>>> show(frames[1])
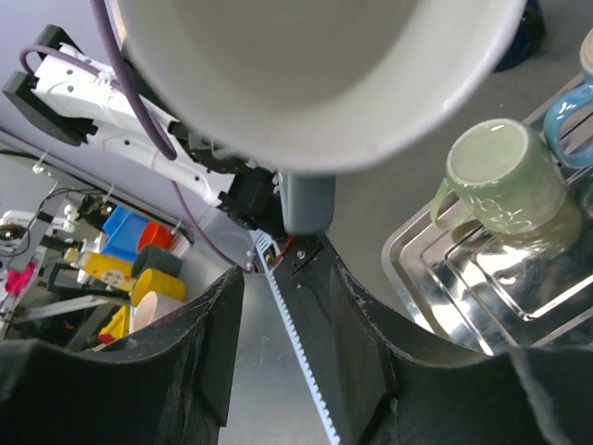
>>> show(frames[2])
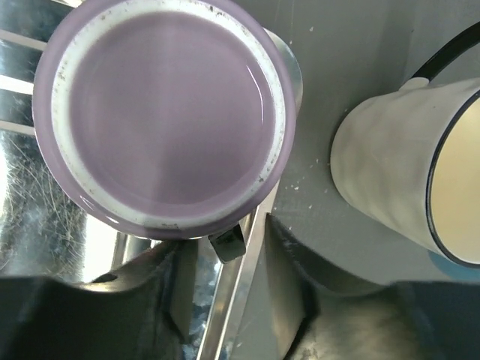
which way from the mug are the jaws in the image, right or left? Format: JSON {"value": "left"}
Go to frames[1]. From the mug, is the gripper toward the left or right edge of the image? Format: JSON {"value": "left"}
